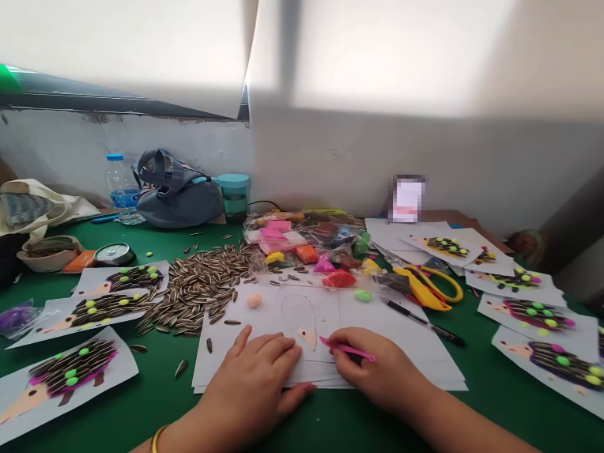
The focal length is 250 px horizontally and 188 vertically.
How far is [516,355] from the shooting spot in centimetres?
40.1

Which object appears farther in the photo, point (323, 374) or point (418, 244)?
point (418, 244)

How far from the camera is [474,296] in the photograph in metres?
0.50

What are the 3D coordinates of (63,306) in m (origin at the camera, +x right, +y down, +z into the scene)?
(-0.387, 0.170, 0.418)

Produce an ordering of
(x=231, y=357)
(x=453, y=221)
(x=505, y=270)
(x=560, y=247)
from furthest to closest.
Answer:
(x=560, y=247), (x=453, y=221), (x=505, y=270), (x=231, y=357)

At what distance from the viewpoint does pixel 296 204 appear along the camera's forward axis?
2.361 ft

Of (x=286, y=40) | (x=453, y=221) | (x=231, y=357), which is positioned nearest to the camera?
(x=231, y=357)

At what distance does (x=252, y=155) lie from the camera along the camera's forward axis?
24.32 inches

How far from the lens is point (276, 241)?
1.782ft

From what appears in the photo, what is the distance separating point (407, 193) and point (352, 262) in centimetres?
31.8

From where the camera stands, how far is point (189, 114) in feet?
1.73

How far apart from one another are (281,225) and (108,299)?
0.38 m

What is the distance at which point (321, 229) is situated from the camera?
0.60 meters

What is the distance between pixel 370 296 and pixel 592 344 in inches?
13.01

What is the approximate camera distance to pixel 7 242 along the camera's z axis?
47.5 cm

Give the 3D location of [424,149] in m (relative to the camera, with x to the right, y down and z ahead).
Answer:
(0.310, -0.258, 0.619)

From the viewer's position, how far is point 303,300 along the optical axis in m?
0.46

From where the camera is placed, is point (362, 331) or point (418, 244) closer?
point (362, 331)

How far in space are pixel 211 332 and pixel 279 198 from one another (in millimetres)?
451

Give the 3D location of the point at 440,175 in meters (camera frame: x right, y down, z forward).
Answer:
(0.378, -0.187, 0.680)

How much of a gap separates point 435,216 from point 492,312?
1.174 feet

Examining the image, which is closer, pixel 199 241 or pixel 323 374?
pixel 323 374

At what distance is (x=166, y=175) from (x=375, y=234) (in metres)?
0.55
